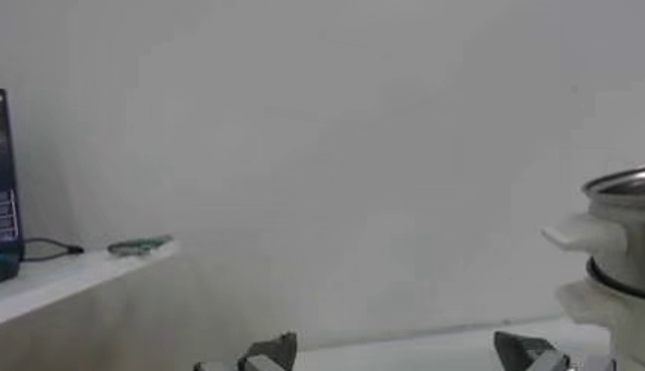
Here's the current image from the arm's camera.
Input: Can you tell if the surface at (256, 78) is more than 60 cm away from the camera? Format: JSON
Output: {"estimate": true}
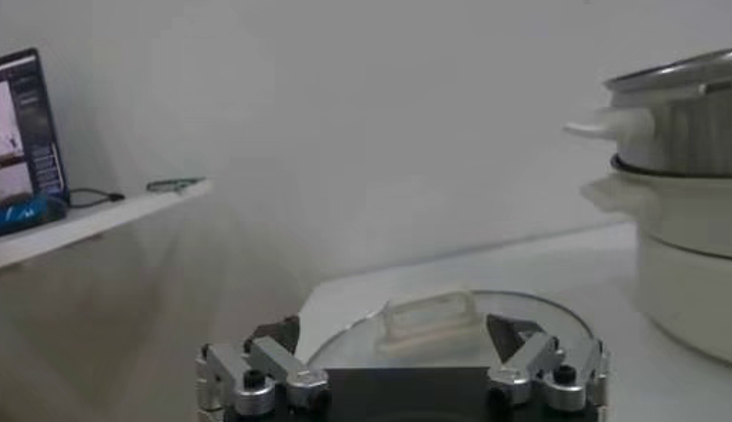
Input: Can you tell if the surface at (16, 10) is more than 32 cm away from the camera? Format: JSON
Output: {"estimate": true}
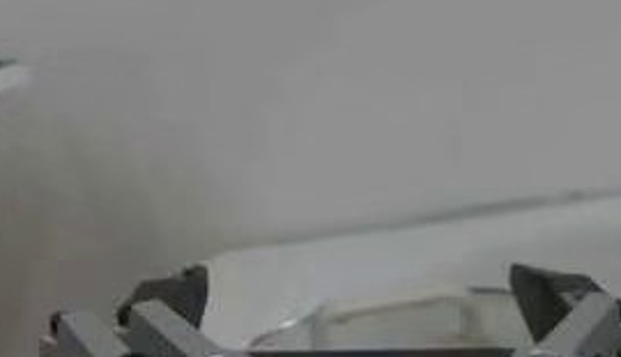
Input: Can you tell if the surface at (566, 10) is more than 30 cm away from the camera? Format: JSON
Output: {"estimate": true}
